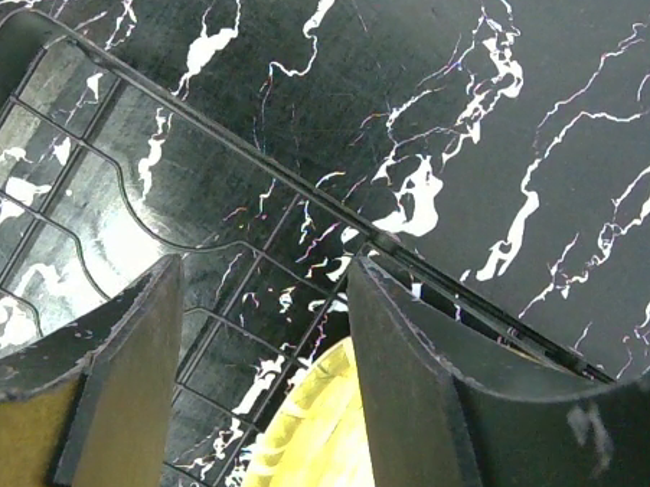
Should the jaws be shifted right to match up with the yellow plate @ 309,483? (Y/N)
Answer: Y
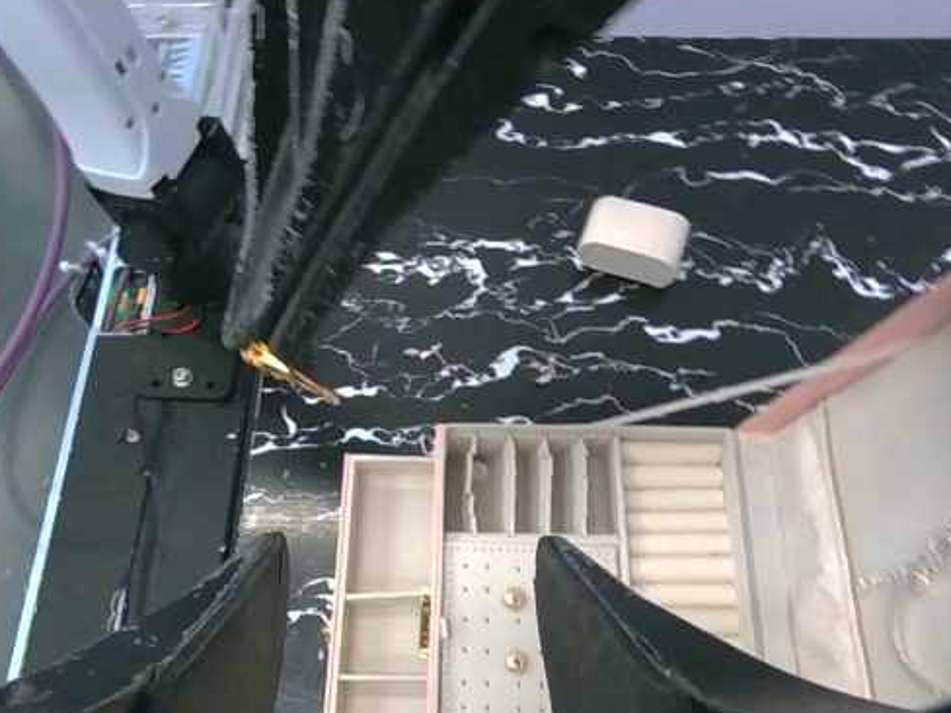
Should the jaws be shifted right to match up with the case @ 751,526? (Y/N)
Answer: Y
